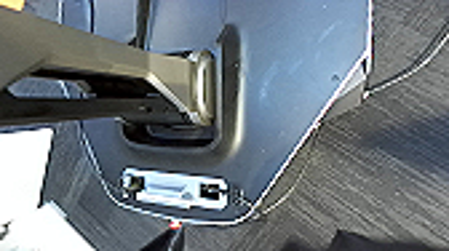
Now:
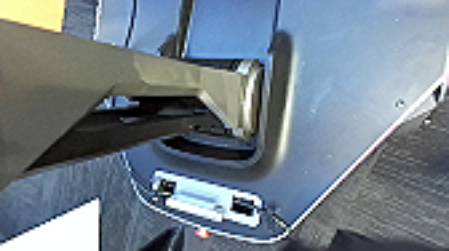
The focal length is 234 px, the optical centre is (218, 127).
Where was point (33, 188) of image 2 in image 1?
out of view
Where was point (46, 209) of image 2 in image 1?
out of view
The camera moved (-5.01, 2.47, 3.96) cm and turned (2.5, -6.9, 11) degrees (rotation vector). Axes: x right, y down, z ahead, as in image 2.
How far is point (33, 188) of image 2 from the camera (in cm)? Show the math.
Match in image 1: out of view, so can't triangulate
Depth by eye ≈ 126.9 cm
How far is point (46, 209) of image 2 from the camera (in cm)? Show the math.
Match in image 1: out of view, so can't triangulate
Depth by eye ≈ 124.4 cm
